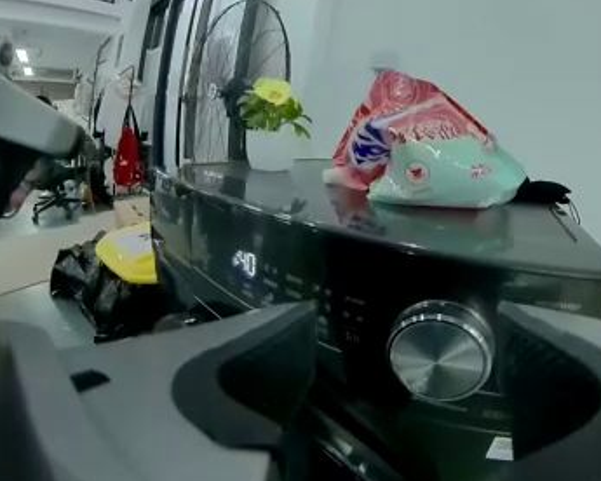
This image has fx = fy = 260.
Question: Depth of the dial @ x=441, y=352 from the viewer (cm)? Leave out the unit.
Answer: 13.7

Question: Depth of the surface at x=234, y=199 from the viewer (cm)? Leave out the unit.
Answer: 26.3

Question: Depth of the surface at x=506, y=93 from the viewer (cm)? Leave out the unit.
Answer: 56.2

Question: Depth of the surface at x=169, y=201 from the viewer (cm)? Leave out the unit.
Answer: 36.9

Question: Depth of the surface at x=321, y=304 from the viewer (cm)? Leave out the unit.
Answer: 20.4

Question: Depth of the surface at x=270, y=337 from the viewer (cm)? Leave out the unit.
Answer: 7.9

